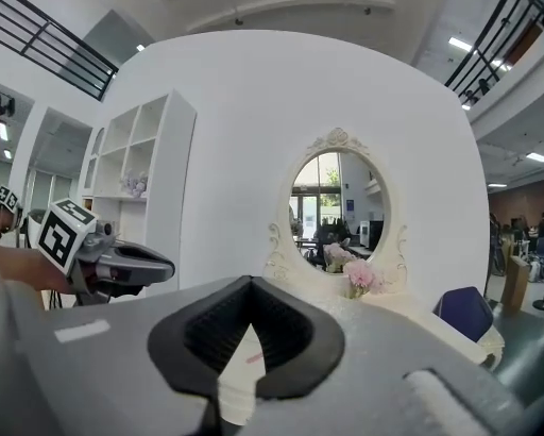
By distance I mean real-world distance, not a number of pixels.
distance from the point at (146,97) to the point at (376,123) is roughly 1.87 m
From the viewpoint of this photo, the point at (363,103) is 0.68 m away.
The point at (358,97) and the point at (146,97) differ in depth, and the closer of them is the point at (358,97).
